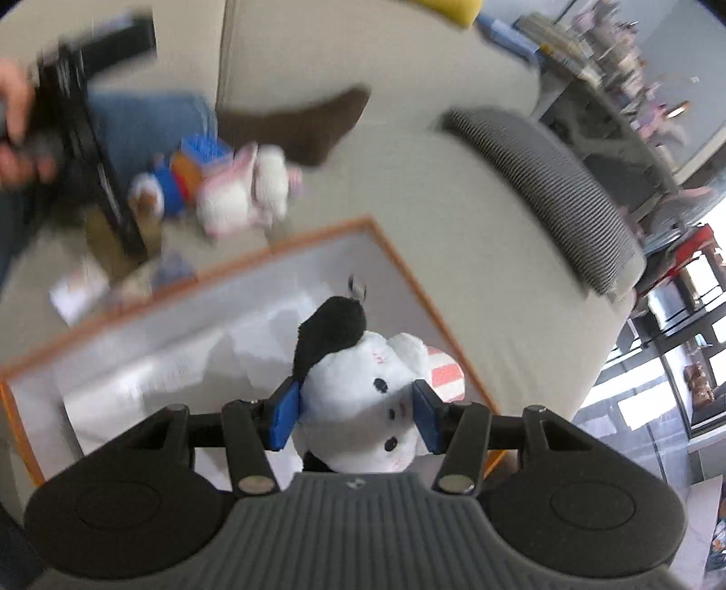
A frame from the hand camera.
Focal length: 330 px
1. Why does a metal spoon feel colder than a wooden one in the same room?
Metal conducts heat away from your hand faster than wood does.
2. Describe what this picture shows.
A black gripper holds a small black and white plush toy over an open box on a light-coloured sofa, with more toys and a person's foot nearby.
3. Verify: the spot at pixel 86,356 has smaller depth from the camera than the orange-rimmed box at 181,344.
Yep
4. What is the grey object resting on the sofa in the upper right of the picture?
A ribbed cushion
